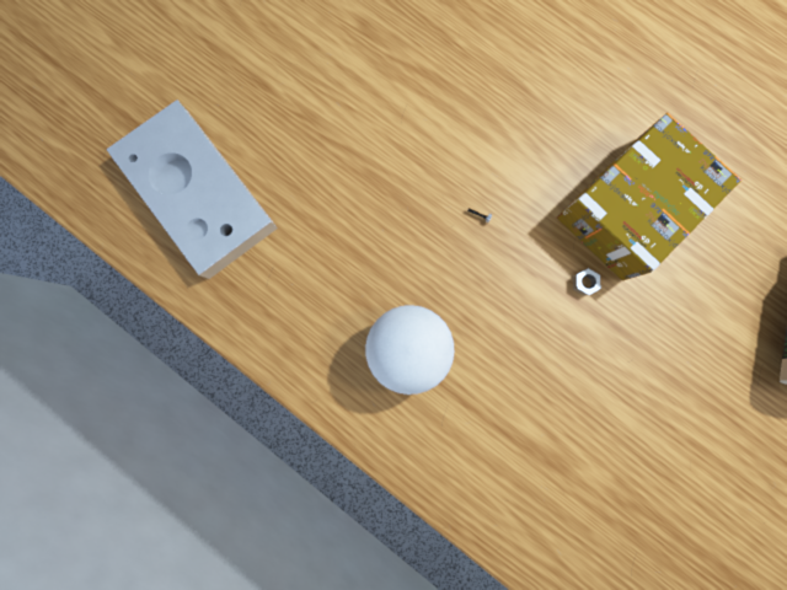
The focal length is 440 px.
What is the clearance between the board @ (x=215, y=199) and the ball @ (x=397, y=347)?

around 4.0 inches

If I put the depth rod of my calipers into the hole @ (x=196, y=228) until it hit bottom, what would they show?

around 0.3 inches

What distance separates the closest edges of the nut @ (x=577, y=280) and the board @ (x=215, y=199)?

around 8.6 inches

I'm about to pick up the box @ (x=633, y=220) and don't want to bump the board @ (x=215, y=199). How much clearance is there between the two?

around 8.1 inches

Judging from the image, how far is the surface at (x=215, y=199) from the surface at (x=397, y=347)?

around 6.6 inches

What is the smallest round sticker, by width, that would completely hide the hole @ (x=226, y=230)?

around 0.4 inches

